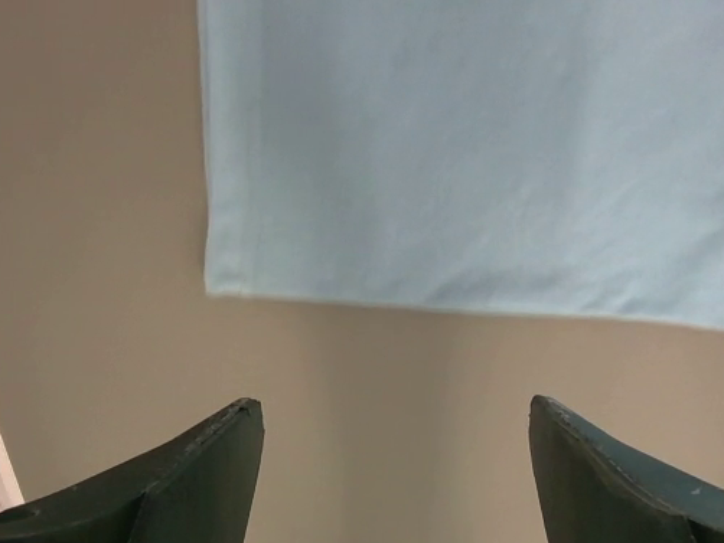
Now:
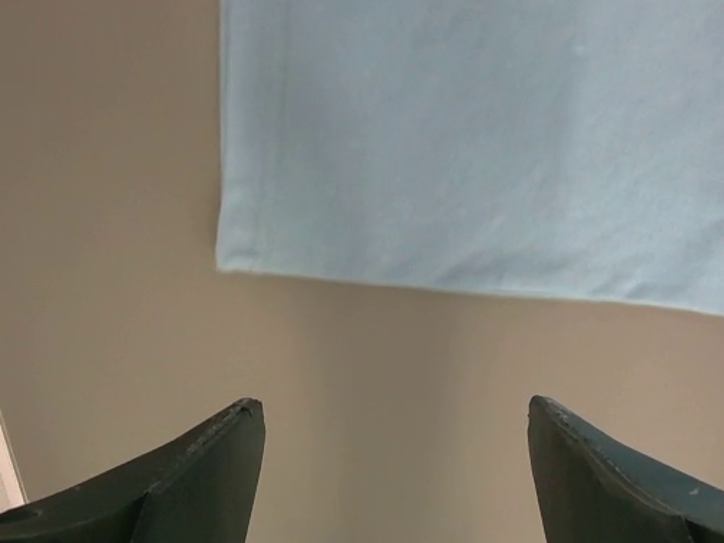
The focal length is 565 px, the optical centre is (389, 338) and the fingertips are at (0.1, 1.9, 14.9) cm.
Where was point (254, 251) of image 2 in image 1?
[243, 274]
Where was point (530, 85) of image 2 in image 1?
[513, 102]
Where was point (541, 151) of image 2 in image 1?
[527, 169]
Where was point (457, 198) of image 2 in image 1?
[444, 217]
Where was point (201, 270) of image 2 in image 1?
[190, 293]
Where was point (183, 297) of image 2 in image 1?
[175, 320]
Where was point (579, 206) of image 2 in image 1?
[566, 223]
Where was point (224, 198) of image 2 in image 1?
[210, 222]
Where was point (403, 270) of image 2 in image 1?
[393, 289]
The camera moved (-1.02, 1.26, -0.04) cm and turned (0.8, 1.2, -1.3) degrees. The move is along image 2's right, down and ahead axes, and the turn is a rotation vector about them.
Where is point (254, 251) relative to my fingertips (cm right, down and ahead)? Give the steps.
Same point in image 1: (243, 274)
Lens distortion: small
Without the rotation = (243, 274) rotated by (-0.8, -1.2, 1.3) degrees = (232, 278)
Parallax in y = 278 − 251 = 27 px
Pixels from centre = 278 − 338 = -60 px
Depth = (focal length × move down − pixels from centre × move ahead) / parallax = (565 × 1.26 − (-60) × (-0.04)) / 27 = (711.9 − 2.4) / 27 = 709.5 / 27 = 26.3 cm
Right of the camera = (x − centre x) × depth / focal length = (254 − 389) × 26.3 / 565 = -6.3 cm
Down from the camera = (y − centre y) × depth / focal length = (251 − 338) × 26.3 / 565 = -4.0 cm
Offset = (right, down, depth) − fingertips = (-6.3, -4.0, 26.3) − (0.1, 1.9, 14.9) = (-6.4, -5.9, 11.4) cm
Between the fingers? no
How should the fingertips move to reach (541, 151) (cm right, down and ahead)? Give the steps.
Same point in image 1: (527, 169)
Lens distortion: small
Without the rotation = (527, 169) rotated by (-0.8, -1.2, 1.3) degrees = (518, 181)
Parallax in y = 181 − 151 = 30 px
Pixels from centre = 181 − 338 = -157 px
Depth = (focal length × move down − pixels from centre × move ahead) / parallax = (565 × 1.26 − (-157) × (-0.04)) / 30 = (711.9 − 6.28) / 30 = 705.62 / 30 = 23.5 cm
Right of the camera = (x − centre x) × depth / focal length = (541 − 389) × 23.5 / 565 = 6.3 cm
Down from the camera = (y − centre y) × depth / focal length = (151 − 338) × 23.5 / 565 = -7.8 cm
Offset = (right, down, depth) − fingertips = (6.3, -7.8, 23.5) − (0.1, 1.9, 14.9) = (6.2, -9.7, 8.6) cm
Between the fingers? no
